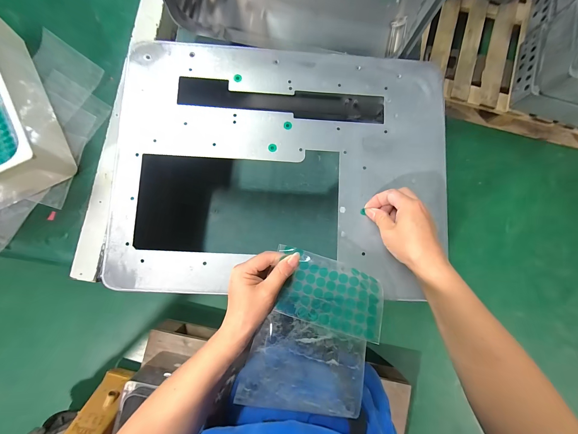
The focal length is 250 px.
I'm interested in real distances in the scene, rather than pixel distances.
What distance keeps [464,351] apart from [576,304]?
1619mm

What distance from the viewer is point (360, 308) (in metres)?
0.29

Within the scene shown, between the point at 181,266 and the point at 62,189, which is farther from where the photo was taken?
the point at 62,189

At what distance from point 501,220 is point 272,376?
1398 millimetres

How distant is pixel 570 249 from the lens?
1.25 m

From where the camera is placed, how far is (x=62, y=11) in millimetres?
492

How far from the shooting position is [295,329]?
0.28 metres

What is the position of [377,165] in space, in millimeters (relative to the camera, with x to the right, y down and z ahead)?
(126, -73, 353)

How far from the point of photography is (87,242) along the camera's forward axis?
0.46 meters

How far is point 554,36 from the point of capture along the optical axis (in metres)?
1.01

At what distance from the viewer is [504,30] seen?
1202mm

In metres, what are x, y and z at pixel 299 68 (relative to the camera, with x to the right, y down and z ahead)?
(0.015, -0.216, 0.362)

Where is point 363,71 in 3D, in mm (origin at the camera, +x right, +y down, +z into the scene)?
(109, -214, 367)

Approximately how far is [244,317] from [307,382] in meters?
0.11

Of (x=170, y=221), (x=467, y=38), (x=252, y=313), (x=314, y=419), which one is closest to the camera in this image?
(x=252, y=313)

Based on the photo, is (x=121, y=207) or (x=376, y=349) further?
(x=376, y=349)

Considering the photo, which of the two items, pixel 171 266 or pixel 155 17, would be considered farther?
pixel 155 17

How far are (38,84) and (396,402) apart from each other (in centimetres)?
147.5

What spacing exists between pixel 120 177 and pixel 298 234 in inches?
11.62

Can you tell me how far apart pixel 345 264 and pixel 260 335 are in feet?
0.46

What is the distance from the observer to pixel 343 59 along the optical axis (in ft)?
1.20

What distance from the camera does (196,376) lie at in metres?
0.25

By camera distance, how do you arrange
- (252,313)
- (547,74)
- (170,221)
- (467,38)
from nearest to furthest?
(252,313) < (170,221) < (547,74) < (467,38)
